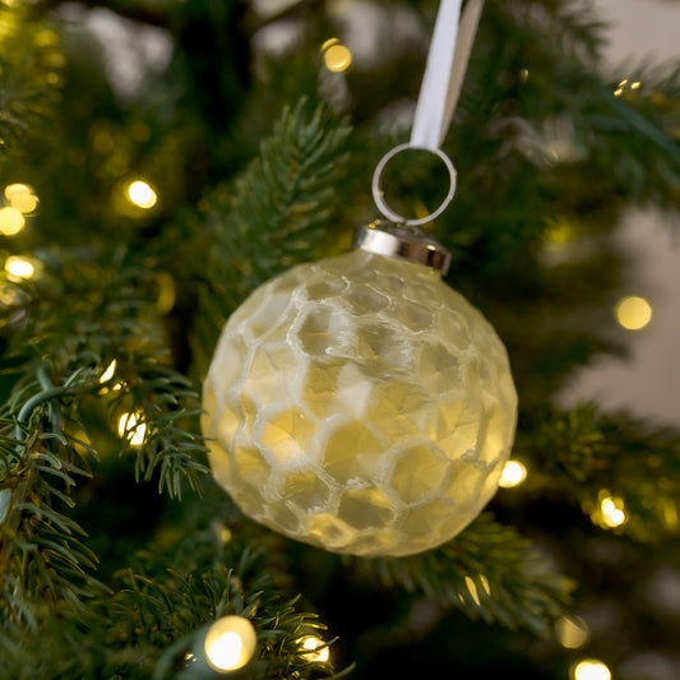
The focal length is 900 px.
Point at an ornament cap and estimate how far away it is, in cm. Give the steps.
Position in the image: (402, 244)
Opposite edges: (356, 230), (449, 258)
Span in the image = √((449 − 356)² + (258 − 230)²) = 97 px
Physical span ≈ 2.3 cm
Distance from the camera = focal length × physical span / span in the image = 900 × 2.3 / 97 = 21.3 cm
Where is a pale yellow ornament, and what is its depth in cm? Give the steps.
Position in the image: (359, 406)
Opposite edges: (213, 357), (507, 454)
Span in the image = √((507 − 213)² + (454 − 357)²) = 310 px
Physical span ≈ 6.8 cm
Distance from the camera = focal length × physical span / span in the image = 900 × 6.8 / 310 = 19.7 cm
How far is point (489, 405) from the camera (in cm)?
20.3
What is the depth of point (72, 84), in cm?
30.8
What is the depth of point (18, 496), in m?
0.178
